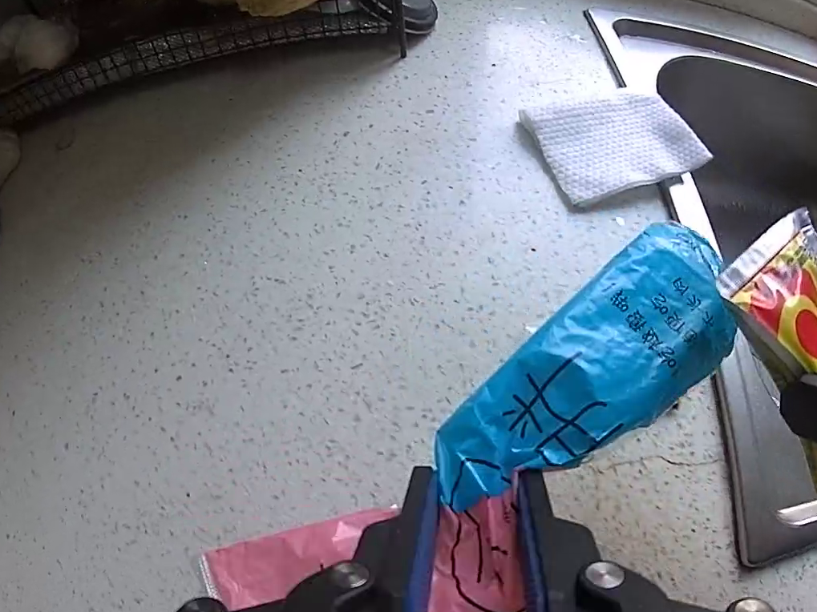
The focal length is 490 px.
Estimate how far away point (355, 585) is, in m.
0.07
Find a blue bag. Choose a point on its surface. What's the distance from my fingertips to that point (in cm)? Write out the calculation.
Where the fingertips would meet: pixel (472, 480), depth ≈ 13.1 cm
Blue bag: pixel (646, 330), depth ≈ 11.7 cm
Ahead = object depth − fingertip depth = 11.7 − 13.1 = -1.4 cm
Right of the fingertips ≈ 4.4 cm
Down from the fingertips ≈ -4.0 cm
Distance = √(ahead² + right² + down²) = √((-1.4)² + 4.4² + (-4.0)²) = 6.1 cm
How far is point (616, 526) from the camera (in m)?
0.20
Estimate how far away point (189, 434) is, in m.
0.20
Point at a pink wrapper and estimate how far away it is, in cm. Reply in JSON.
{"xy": [476, 586], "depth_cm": 9.9}
